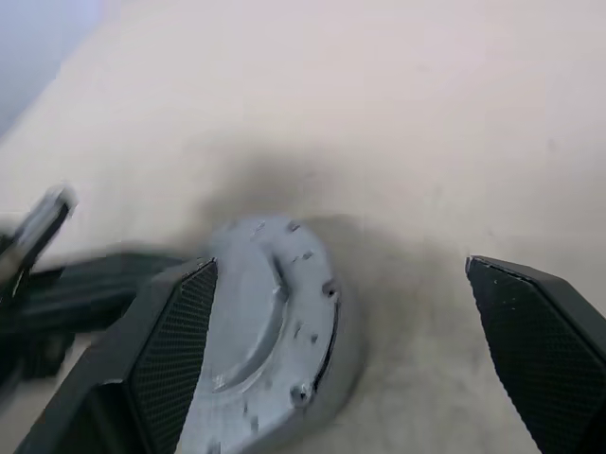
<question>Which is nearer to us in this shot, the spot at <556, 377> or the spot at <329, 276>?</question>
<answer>the spot at <556, 377></answer>
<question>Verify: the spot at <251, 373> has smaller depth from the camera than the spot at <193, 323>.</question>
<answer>no</answer>
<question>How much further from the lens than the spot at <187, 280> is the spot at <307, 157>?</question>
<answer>approx. 4.9in</answer>
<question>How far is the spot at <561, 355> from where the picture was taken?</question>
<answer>approx. 2.6in</answer>
